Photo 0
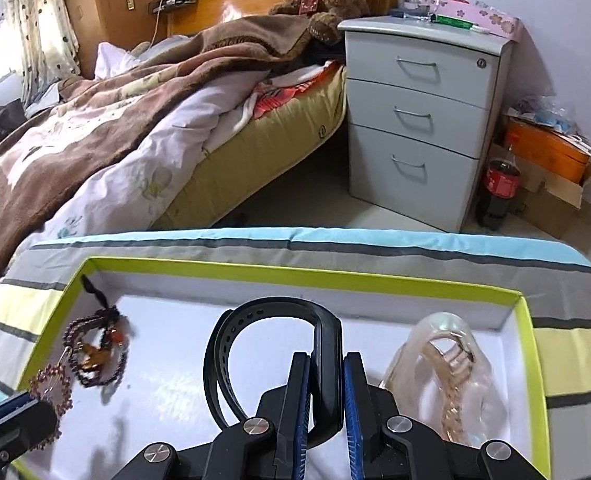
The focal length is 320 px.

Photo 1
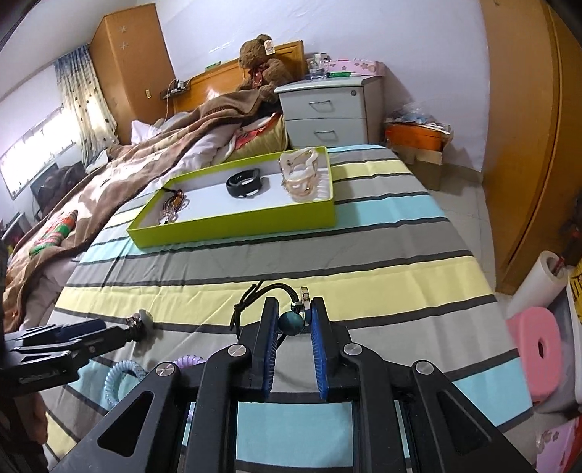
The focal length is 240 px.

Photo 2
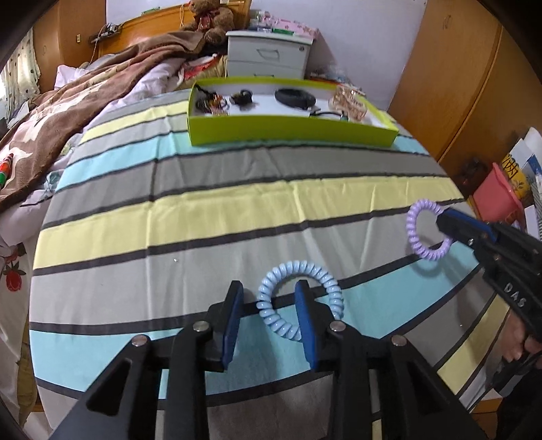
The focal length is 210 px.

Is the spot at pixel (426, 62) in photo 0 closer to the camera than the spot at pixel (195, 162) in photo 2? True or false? False.
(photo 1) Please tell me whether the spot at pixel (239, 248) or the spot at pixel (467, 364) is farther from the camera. The spot at pixel (239, 248).
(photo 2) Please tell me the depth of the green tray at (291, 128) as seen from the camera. About 20.0 centimetres.
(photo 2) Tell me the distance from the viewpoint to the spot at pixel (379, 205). About 18.0 centimetres.
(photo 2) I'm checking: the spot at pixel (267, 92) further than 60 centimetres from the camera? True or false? False.
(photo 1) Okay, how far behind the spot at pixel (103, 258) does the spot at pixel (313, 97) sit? About 55.6 centimetres.
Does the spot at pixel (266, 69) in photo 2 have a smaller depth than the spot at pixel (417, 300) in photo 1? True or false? False.
